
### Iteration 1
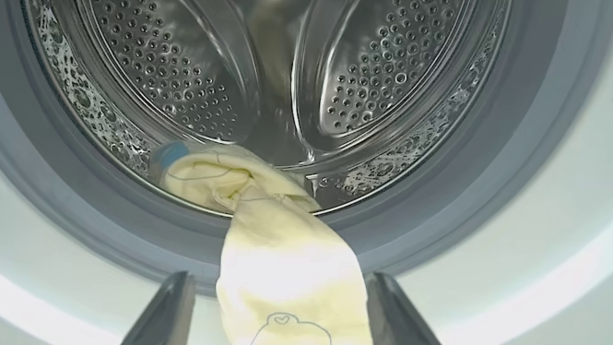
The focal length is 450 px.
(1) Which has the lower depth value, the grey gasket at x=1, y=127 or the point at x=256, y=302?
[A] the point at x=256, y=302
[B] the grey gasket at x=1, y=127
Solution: B
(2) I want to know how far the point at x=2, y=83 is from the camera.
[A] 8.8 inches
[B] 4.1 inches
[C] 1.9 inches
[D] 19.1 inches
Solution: A
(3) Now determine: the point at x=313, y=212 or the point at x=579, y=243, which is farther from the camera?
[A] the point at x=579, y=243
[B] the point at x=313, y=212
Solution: B

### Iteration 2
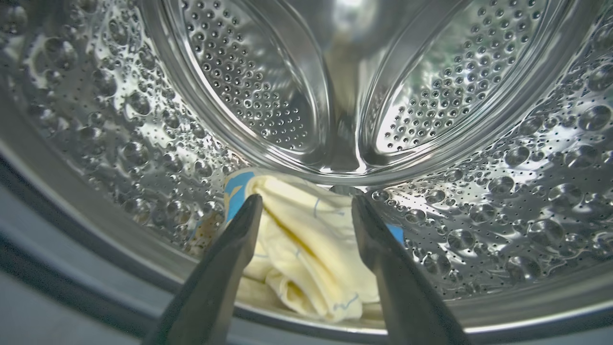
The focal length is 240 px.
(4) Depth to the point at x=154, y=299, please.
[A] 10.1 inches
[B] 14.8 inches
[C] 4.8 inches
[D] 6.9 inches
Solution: C
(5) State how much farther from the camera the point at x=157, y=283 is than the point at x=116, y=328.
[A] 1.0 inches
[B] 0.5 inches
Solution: A
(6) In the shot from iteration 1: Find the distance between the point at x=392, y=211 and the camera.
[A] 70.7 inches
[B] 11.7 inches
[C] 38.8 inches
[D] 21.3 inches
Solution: B

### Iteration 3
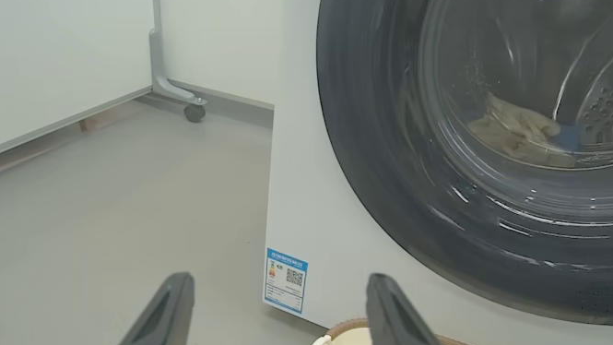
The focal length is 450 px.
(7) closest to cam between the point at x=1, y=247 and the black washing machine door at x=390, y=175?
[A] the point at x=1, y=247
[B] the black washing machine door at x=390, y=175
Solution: B
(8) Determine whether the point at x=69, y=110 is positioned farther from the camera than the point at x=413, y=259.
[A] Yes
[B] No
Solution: A
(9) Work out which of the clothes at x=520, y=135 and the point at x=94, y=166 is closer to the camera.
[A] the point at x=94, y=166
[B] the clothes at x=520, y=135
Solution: B
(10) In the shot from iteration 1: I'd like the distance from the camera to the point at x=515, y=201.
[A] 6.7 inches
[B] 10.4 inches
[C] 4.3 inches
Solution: B
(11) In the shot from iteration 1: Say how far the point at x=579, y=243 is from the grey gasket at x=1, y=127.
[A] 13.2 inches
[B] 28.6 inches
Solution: A
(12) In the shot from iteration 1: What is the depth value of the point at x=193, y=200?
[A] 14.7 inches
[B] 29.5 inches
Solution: A
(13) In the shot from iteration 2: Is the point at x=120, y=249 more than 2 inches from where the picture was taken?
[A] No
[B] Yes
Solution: B
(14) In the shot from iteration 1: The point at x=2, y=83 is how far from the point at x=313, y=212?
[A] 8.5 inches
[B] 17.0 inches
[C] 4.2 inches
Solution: A
